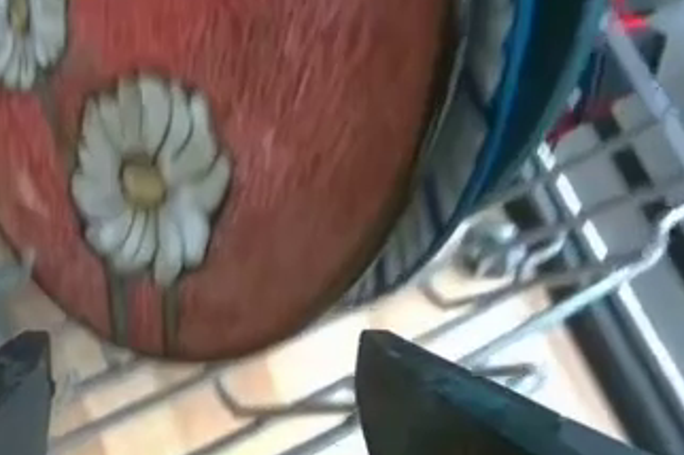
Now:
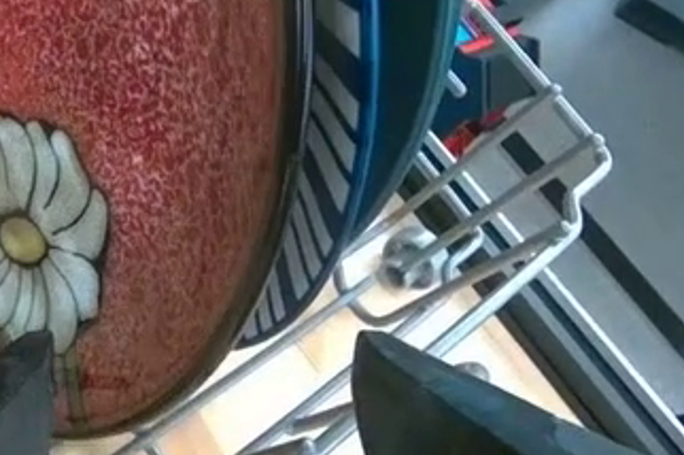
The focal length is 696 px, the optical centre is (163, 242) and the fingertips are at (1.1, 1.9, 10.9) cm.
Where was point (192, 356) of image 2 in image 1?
[288, 315]
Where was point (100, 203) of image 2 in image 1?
[225, 166]
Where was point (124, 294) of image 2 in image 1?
[232, 249]
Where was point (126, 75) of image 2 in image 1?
[273, 59]
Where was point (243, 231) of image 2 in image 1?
[356, 222]
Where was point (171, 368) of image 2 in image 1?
[264, 319]
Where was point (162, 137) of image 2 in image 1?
[296, 122]
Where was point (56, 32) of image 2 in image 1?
[214, 7]
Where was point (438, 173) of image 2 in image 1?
[534, 173]
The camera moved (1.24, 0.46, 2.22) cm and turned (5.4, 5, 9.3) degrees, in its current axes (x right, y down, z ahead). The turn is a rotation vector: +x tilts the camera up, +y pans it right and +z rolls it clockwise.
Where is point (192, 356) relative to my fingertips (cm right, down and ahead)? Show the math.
In image 1: (288, 315)
Lens distortion: small
With the camera's turn undone = (288, 315) rotated by (-5.4, -5, -9.3) degrees = (243, 364)
Shift in x = 243 - 192 = 51 px
Pixels from centre = 243 - 163 = 80 px
Depth = (focal length * move right - pixels from centre * move ahead) / shift = (696 * 1.24 - 80 * 2.22) / 51 = (863.04 - 177.6) / 51 = 685.44 / 51 = 13.4 cm
Right of the camera = (x - centre x) * depth / focal length = (192 - 163) * 13.4 / 696 = 0.6 cm
Down from the camera = (y - centre y) * depth / focal length = (356 - 242) * 13.4 / 696 = 2.2 cm
Offset = (right, down, depth) - fingertips = (0.6, 2.2, 13.4) - (1.1, 1.9, 10.9) = (-0.5, 0.3, 2.5) cm
Would the fingertips close on that exact spot? no
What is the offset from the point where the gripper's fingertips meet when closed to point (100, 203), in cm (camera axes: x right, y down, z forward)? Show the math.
In image 1: (225, 166)
Lens distortion: small
With the camera's turn undone = (225, 166) rotated by (-5.4, -5, -9.3) degrees = (156, 228)
Shift in x = 156 - 100 = 56 px
Pixels from centre = 156 - 163 = -7 px
Depth = (focal length * move right - pixels from centre * move ahead) / shift = (696 * 1.24 - (-7) * 2.22) / 56 = (863.04 - (-15.54)) / 56 = 878.58 / 56 = 15.7 cm
Right of the camera = (x - centre x) * depth / focal length = (100 - 163) * 15.7 / 696 = -1.4 cm
Down from the camera = (y - centre y) * depth / focal length = (203 - 242) * 15.7 / 696 = -0.9 cm
Offset = (right, down, depth) - fingertips = (-1.4, -0.9, 15.7) - (1.1, 1.9, 10.9) = (-2.5, -2.8, 4.8) cm
Would the fingertips close on that exact spot? no
